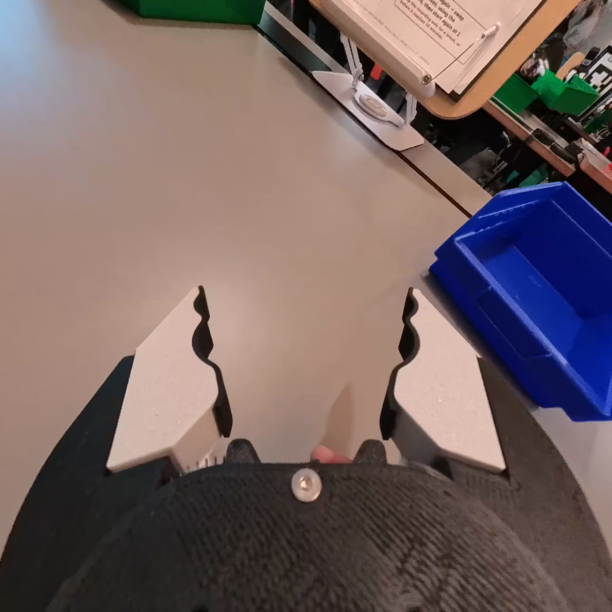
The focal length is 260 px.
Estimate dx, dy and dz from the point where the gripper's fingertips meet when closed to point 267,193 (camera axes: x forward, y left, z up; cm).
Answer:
(11.3, 4.0, 10.1)

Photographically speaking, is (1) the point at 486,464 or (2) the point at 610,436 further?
(2) the point at 610,436

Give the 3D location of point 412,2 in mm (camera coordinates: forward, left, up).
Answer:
(339, -141, 400)

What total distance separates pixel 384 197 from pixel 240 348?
0.302 metres

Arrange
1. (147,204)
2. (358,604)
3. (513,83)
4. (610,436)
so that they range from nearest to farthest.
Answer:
(358,604)
(147,204)
(610,436)
(513,83)

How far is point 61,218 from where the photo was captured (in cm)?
17.0

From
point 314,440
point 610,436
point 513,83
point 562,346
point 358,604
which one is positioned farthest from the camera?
point 513,83

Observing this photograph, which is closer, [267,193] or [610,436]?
[267,193]

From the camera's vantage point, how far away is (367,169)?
381mm

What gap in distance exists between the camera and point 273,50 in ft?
1.514

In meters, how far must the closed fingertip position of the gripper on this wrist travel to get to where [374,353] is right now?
0.104

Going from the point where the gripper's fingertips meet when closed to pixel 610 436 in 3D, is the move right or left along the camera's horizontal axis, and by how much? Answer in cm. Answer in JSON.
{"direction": "right", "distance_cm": 35.1}

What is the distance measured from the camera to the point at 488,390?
7.3cm

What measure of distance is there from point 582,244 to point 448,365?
19.50 inches

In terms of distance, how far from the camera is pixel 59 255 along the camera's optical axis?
6.26 inches

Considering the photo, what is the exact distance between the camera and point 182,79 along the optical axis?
304mm

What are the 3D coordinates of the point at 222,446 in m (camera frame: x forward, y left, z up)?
(0.144, 0.047, -0.079)

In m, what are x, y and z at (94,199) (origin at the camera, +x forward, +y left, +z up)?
(0.186, 0.154, 0.077)

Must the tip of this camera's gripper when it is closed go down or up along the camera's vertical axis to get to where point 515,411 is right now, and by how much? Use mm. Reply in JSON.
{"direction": "down", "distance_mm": 42}

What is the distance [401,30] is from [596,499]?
583mm

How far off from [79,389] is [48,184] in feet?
0.491

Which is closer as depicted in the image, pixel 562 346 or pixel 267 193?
pixel 267 193

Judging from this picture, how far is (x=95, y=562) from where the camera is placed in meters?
0.040

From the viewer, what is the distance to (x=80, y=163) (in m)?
0.196

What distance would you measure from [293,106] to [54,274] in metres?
0.388

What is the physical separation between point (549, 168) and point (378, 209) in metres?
1.787

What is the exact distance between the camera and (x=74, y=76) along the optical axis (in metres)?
0.238
